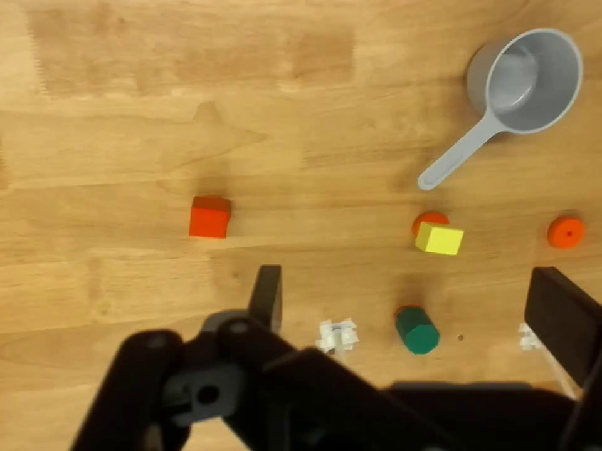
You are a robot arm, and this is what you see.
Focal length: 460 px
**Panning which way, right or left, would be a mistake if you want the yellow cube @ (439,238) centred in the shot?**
Left.

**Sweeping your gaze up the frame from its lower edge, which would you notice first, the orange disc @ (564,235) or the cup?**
The orange disc.

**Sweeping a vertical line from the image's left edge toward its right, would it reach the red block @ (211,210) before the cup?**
Yes.

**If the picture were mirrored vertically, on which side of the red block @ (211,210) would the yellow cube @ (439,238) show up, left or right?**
Right.

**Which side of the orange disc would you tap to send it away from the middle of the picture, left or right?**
Left.

